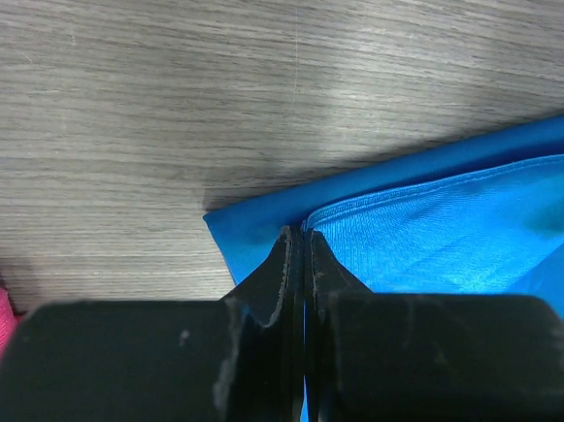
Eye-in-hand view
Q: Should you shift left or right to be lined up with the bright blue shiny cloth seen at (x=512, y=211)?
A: right
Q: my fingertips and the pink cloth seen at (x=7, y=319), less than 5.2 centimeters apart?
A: No
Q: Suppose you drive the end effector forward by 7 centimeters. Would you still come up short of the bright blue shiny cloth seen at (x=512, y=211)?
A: No
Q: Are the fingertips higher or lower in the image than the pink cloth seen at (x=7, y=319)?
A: Higher
